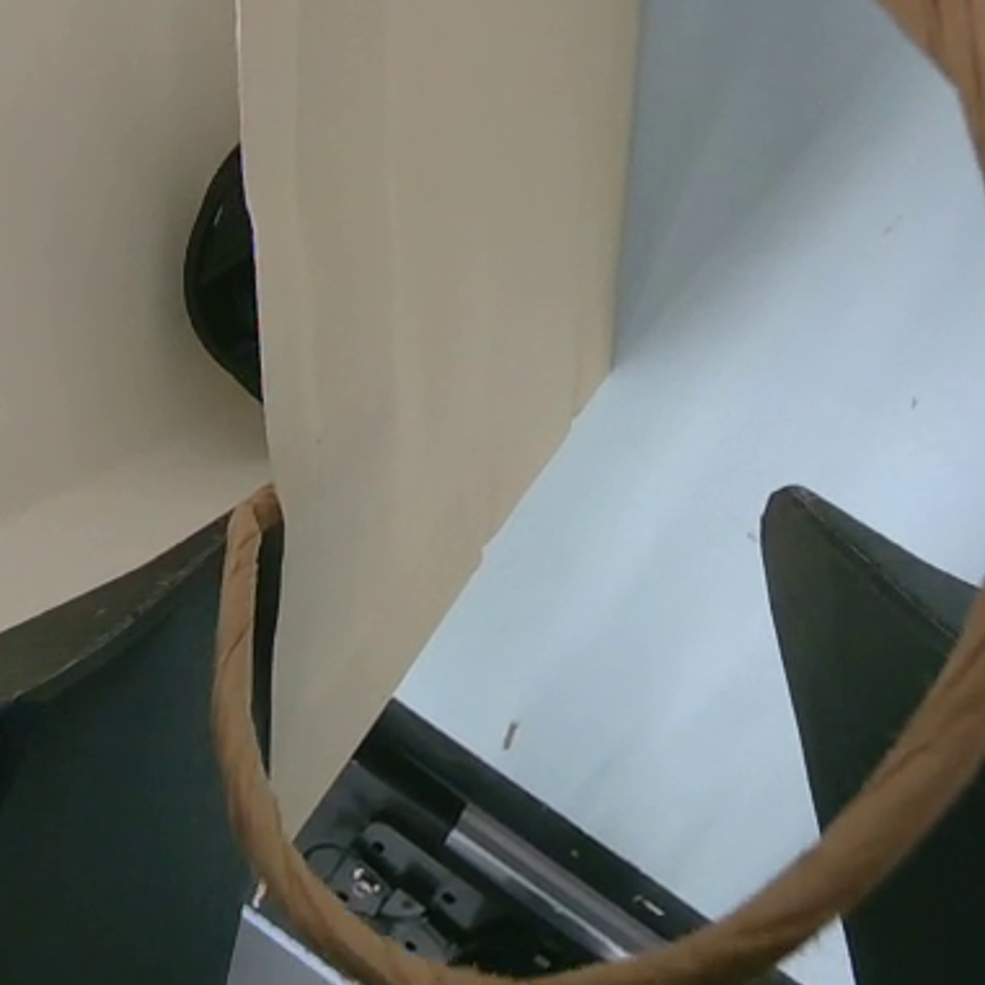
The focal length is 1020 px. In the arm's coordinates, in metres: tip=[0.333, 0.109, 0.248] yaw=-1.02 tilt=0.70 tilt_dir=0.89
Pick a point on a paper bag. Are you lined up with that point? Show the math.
Paper bag: pixel (430, 146)
Going straight down, the gripper lands at: (713, 287)
Error right in the picture ≈ -0.027 m
Error up in the picture ≈ 0.050 m
Picture right, in the arm's axes = (cos(yaw), sin(yaw)) = (cos(-1.02), sin(-1.02)) = (0.523, -0.852)
Picture up, in the arm's axes = (-sin(yaw), cos(yaw)) = (0.852, 0.523)
Move = error right × picture right + error up × picture up = -0.027 × (0.523, -0.852) + 0.050 × (0.852, 0.523) = (0.028, 0.049) m
New position = tip + move = (0.333, 0.109) + (0.028, 0.049) = (0.361, 0.158) m
Distance to move = √(0.028² + 0.049²) = 0.056 m
Lined up (within 0.02 m)? 0.056 ≥ 0.02, so no
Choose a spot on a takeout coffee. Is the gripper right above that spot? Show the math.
Takeout coffee: pixel (221, 288)
Going straight down, the gripper lands at: (713, 287)
Error right in the picture ≈ -0.127 m
Error up in the picture ≈ 0.011 m
Picture right, in the arm's axes = (cos(yaw), sin(yaw)) = (cos(-1.02), sin(-1.02)) = (0.523, -0.852)
Picture up, in the arm's axes = (-sin(yaw), cos(yaw)) = (0.852, 0.523)
Move = error right × picture right + error up × picture up = -0.127 × (0.523, -0.852) + 0.011 × (0.852, 0.523) = (-0.057, 0.114) m
New position = tip + move = (0.333, 0.109) + (-0.057, 0.114) = (0.276, 0.223) m
Distance to move = √((-0.057)² + 0.114²) = 0.127 m
Lined up (within 0.02 m)? 0.127 ≥ 0.02, so no
